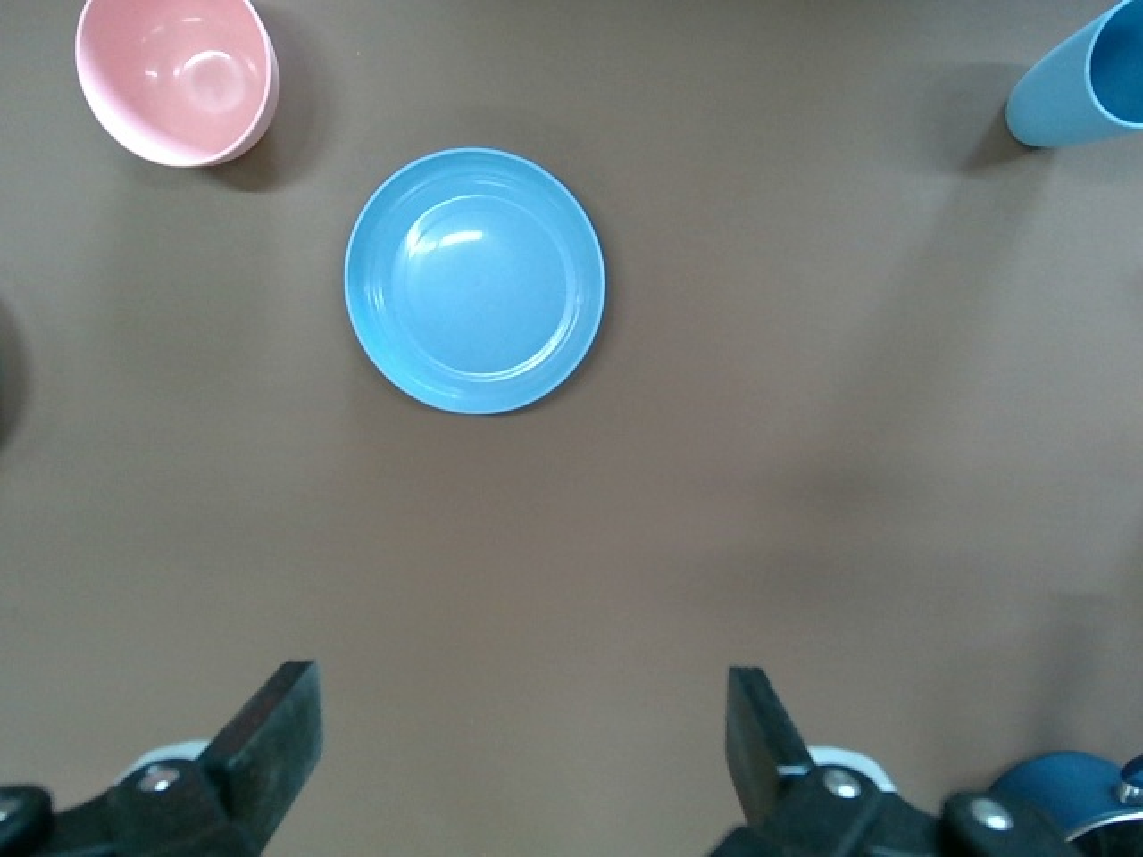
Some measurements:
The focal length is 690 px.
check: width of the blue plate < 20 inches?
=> yes
